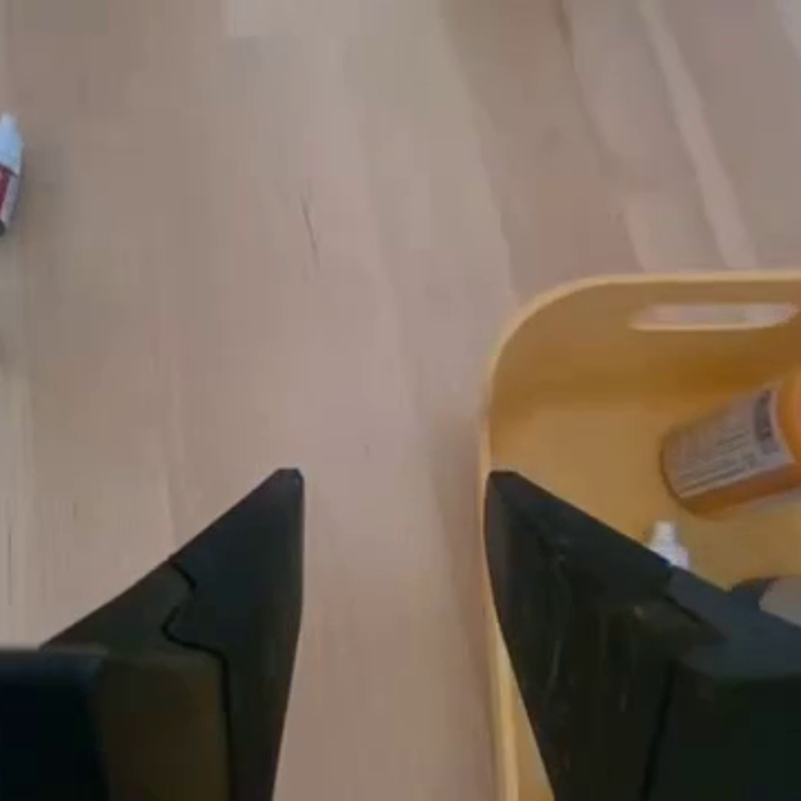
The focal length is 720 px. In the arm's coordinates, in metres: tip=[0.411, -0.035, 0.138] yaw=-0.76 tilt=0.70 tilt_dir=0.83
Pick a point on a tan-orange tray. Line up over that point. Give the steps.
Tan-orange tray: at (590, 423)
Going straight down, the gripper lands at: (361, 593)
Error right in the picture: about 0.083 m
Error up in the picture: about 0.058 m
Picture right, in the arm's axes = (cos(yaw), sin(yaw)) = (cos(-0.76), sin(-0.76)) = (0.725, -0.689)
Picture up, in the arm's axes = (-sin(yaw), cos(yaw)) = (0.689, 0.725)
Move = error right * picture right + error up * picture up = 0.083 * (0.725, -0.689) + 0.058 * (0.689, 0.725) = (0.100, -0.015) m
Target = tip + move = (0.411, -0.035) + (0.100, -0.015) = (0.511, -0.050) m
Distance to move = sqrt(0.100^2 + (-0.015)^2) = 0.101 m
Lined up already (within 0.02 m)? 0.101 >= 0.02, so no
